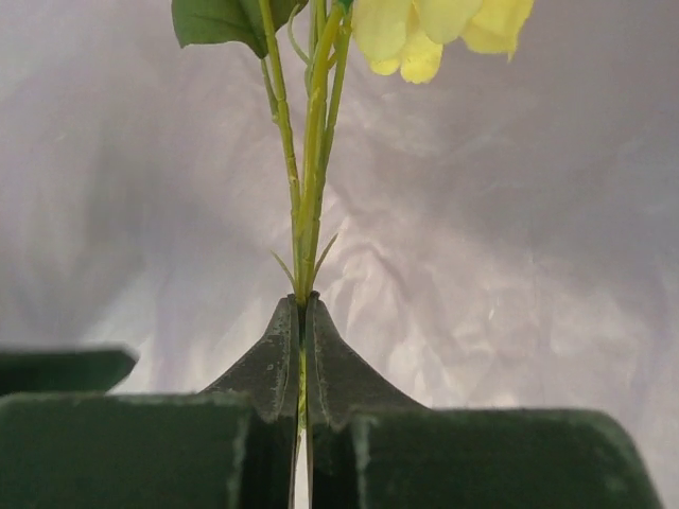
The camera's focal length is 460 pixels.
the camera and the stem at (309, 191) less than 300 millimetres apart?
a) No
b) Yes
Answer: b)
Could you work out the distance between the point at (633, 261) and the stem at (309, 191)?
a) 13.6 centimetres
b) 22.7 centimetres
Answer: a)
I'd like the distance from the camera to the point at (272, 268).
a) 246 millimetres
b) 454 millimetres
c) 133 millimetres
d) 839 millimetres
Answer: a)
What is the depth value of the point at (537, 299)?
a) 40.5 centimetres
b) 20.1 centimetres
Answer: b)
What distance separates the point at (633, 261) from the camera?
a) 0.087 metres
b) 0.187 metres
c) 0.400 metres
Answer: b)
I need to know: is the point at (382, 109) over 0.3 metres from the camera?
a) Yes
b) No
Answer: b)
